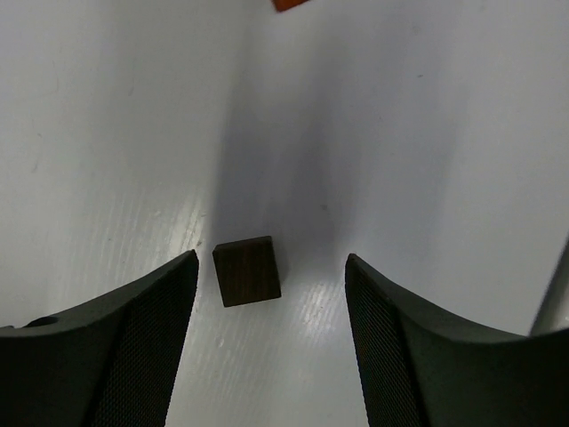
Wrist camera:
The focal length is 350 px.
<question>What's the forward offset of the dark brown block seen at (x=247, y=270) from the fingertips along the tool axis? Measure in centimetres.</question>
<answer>0.8</answer>
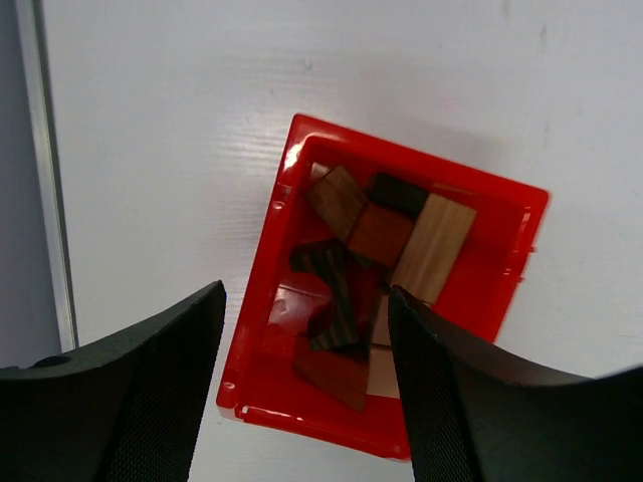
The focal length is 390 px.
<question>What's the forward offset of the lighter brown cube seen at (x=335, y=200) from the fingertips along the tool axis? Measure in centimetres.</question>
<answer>8.7</answer>
